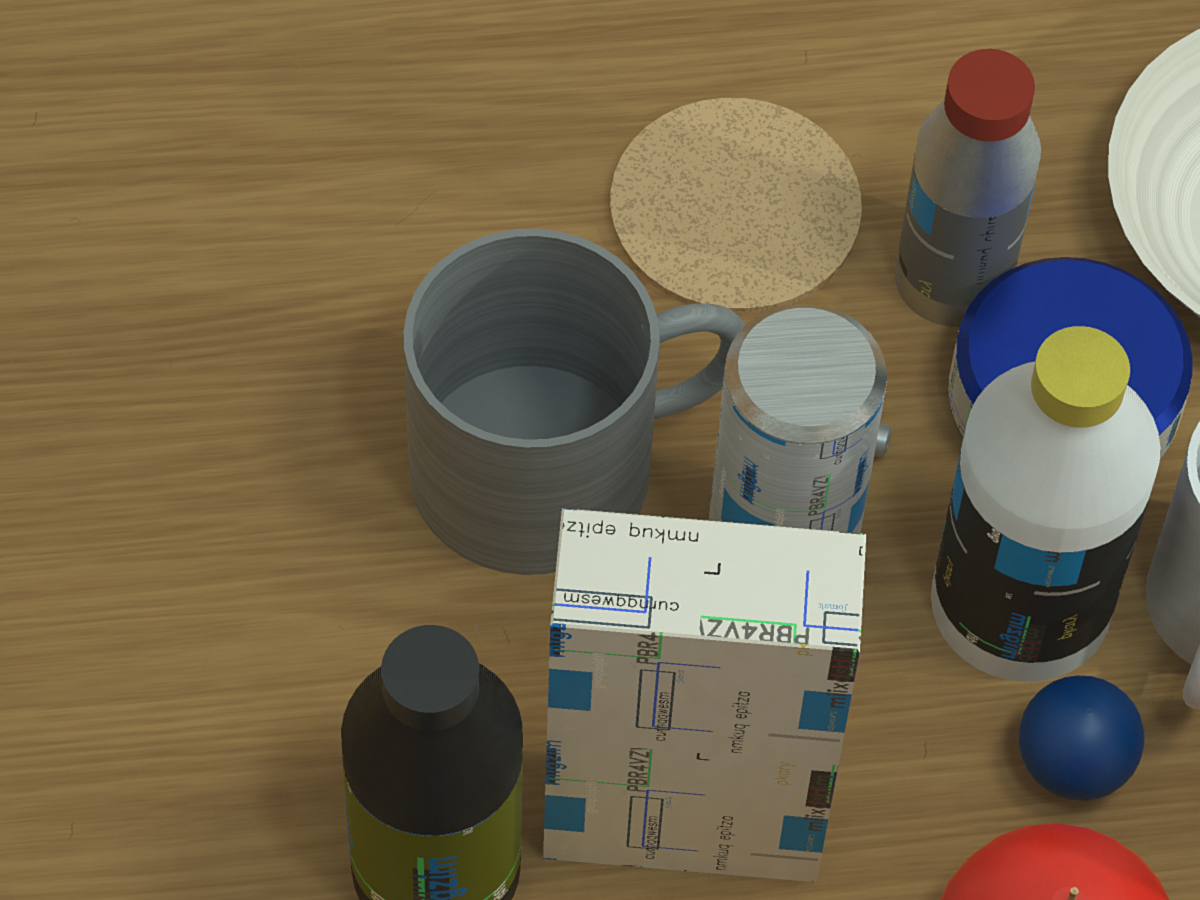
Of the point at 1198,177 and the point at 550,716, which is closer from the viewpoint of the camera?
the point at 550,716

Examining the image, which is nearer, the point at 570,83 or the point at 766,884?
the point at 766,884

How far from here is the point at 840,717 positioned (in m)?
1.188

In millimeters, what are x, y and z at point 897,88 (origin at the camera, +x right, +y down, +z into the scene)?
(114, -138, 1464)

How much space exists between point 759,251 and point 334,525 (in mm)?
193

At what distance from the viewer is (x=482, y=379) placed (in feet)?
4.563

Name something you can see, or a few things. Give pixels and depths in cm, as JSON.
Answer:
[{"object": "coaster", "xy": [735, 205], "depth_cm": 143.1}, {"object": "box", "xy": [698, 692], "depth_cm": 118.1}]

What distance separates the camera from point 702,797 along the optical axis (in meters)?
1.247

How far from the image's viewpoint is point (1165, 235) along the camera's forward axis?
1420mm

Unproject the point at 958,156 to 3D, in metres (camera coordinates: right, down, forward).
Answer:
(0.125, -0.102, 1.328)

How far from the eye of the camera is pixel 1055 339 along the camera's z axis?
122.0cm

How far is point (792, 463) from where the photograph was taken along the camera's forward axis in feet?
4.094

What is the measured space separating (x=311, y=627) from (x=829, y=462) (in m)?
0.208

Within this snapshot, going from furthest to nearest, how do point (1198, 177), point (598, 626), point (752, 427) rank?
point (1198, 177)
point (752, 427)
point (598, 626)

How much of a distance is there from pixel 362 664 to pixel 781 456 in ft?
0.604

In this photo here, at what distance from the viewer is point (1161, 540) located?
1.328 meters

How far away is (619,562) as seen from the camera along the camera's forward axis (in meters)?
1.160

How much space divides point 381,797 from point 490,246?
0.219 m
